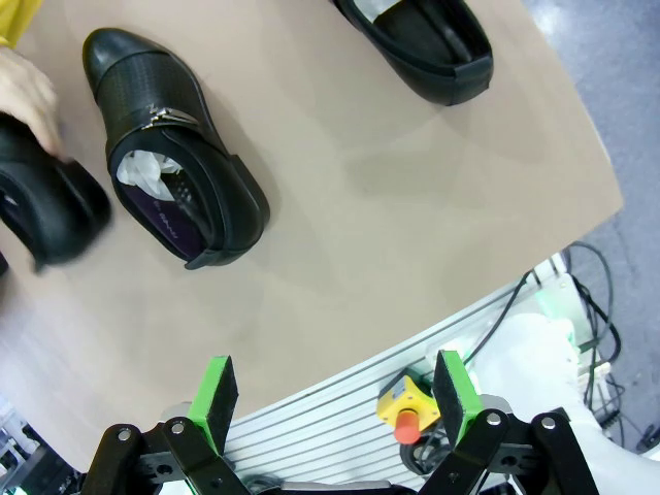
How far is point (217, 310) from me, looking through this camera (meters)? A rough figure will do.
Its depth is about 0.40 meters.
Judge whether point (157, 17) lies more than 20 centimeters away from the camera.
yes
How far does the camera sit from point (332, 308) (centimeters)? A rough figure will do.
Around 38 centimeters.
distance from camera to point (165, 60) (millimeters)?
About 280 millimeters.
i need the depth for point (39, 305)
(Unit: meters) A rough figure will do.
Looks like 0.46 meters.
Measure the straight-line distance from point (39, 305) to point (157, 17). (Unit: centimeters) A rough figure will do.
They're about 46 centimeters apart.
